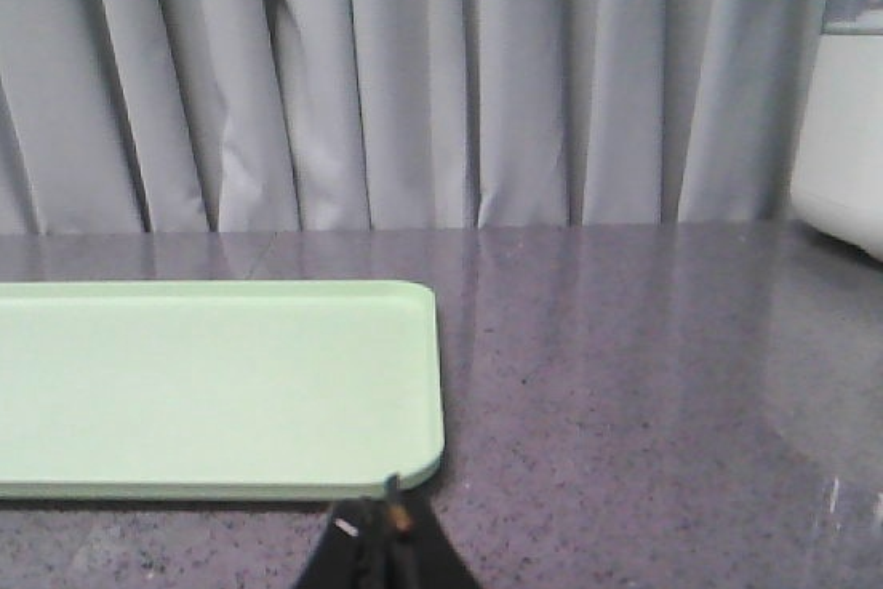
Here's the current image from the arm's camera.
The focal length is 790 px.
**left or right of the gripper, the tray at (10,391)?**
Left

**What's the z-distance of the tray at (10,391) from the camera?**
41.8 centimeters

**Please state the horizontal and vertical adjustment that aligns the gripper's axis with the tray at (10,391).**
Left by 19.3 centimeters, down by 10.0 centimeters

